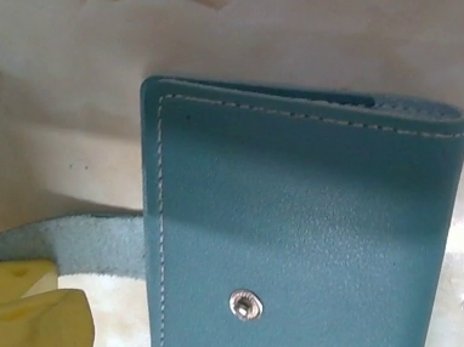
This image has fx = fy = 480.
Query: Under 2 cm from my fingertips to the metal snap stud?
Result: no
